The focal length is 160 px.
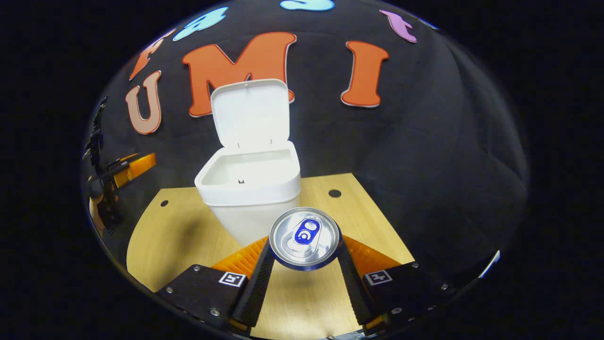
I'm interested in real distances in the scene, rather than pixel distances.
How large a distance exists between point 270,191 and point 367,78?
473 millimetres

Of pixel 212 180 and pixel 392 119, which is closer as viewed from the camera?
pixel 212 180

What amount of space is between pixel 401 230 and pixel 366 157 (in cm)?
50.5

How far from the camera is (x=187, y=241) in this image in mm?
348

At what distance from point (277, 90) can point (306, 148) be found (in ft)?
0.96

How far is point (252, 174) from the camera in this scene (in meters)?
0.42

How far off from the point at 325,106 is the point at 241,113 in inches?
10.27

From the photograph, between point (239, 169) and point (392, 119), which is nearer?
point (239, 169)

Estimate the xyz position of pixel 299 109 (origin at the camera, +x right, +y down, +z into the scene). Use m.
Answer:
(-0.011, -0.227, 0.432)

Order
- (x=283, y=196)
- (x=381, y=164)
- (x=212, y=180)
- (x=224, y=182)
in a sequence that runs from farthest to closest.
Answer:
1. (x=381, y=164)
2. (x=224, y=182)
3. (x=212, y=180)
4. (x=283, y=196)

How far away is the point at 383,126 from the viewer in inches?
20.17

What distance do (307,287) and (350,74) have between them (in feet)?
2.19

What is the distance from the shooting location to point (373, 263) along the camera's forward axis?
0.273ft

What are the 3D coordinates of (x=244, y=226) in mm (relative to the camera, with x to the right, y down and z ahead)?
(-118, 118, 273)

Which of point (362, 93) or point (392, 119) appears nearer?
point (362, 93)

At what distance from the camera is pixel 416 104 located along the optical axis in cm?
40.9

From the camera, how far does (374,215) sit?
0.47 m

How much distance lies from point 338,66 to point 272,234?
0.48 metres

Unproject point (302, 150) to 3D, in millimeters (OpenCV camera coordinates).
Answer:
(-3, -100, 563)

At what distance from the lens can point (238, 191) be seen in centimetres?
21.2

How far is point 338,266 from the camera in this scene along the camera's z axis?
314 mm

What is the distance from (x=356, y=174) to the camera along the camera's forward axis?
0.72 metres

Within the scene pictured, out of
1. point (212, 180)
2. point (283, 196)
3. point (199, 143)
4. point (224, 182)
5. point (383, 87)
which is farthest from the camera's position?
point (199, 143)
